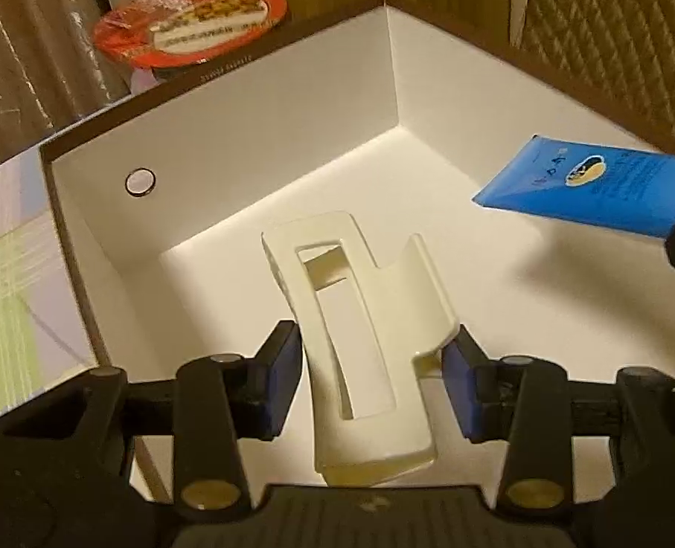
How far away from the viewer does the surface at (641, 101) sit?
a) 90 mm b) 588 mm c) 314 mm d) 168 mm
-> b) 588 mm
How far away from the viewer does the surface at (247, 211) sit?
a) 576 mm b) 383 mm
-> b) 383 mm
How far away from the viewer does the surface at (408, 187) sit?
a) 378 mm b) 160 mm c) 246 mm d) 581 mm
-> a) 378 mm
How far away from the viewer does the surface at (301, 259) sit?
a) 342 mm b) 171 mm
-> b) 171 mm
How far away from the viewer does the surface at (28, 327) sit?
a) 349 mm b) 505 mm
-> a) 349 mm
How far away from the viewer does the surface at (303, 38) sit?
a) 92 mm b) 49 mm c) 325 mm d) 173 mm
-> c) 325 mm
